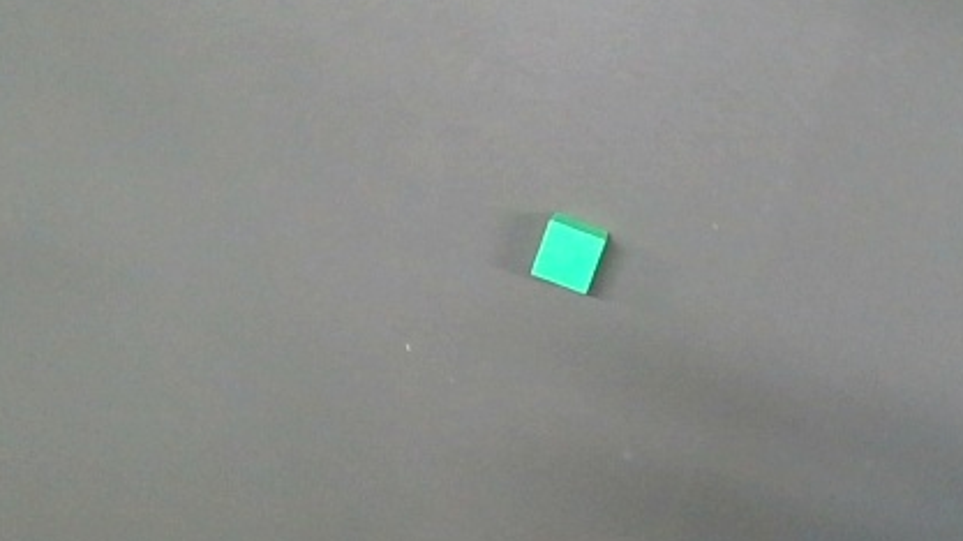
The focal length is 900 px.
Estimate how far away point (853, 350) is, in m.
0.57
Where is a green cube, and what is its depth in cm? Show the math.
Pixel: (569, 255)
Edges: (559, 283), (581, 222)
Span in pixels = sqrt((581 - 559)^2 + (283 - 222)^2) = 65 px
Actual span: about 3.8 cm
Depth = focal length * actual span / span in pixels = 900 * 3.8 / 65 = 52.6 cm
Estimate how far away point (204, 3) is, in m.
0.53
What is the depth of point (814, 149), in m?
0.54
